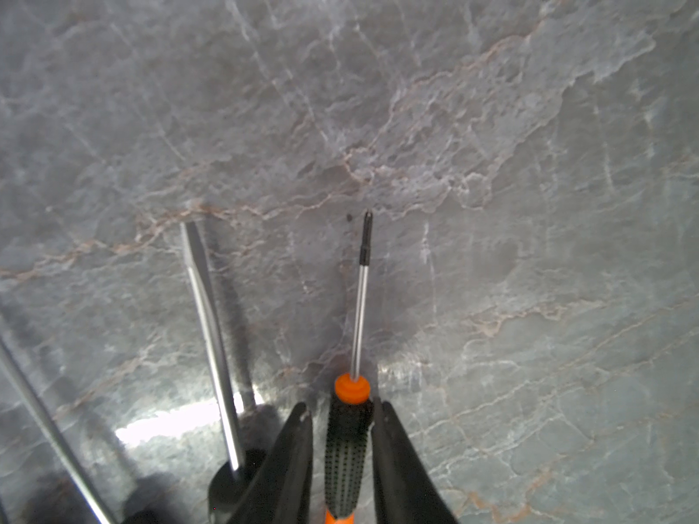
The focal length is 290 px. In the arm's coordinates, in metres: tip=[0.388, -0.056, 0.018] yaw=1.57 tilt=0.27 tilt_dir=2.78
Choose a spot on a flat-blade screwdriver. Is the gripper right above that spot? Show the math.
Flat-blade screwdriver: at (209, 327)
Going straight down, the gripper lands at: (341, 423)
Error right in the image ≈ -0.040 m
Error up in the image ≈ 0.031 m
Image right, in the arm's axes = (cos(yaw), sin(yaw)) = (cos(1.57), sin(1.57)) = (0.001, 1.000)
Image up, in the arm's axes = (-sin(yaw), cos(yaw)) = (-1.000, 0.001)
Move = error right × image right + error up × image up = -0.040 × (0.001, 1.000) + 0.031 × (-1.000, 0.001) = (-0.031, -0.040) m
Goal = tip + move = (0.388, -0.056) + (-0.031, -0.040) = (0.357, -0.096) m
Distance to move = √((-0.031)² + (-0.040)²) = 0.051 m
Lined up (within 0.02 m)? 0.051 ≥ 0.02, so no
